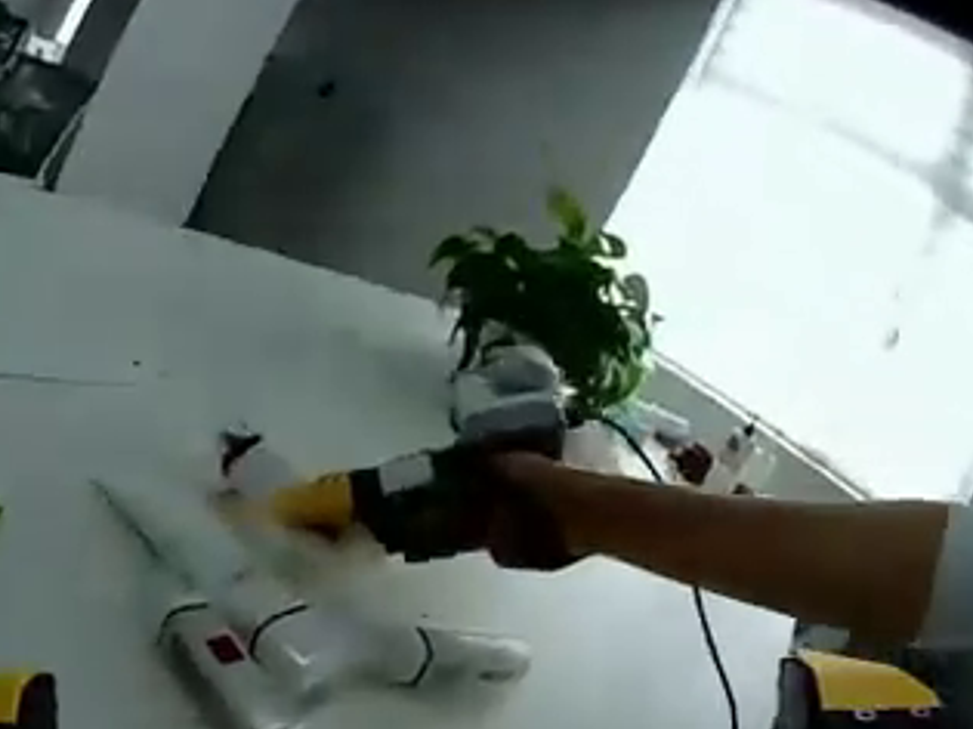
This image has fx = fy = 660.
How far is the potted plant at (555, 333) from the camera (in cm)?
110.3
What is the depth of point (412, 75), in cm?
310.8
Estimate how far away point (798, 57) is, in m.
2.122
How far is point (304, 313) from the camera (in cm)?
101.6
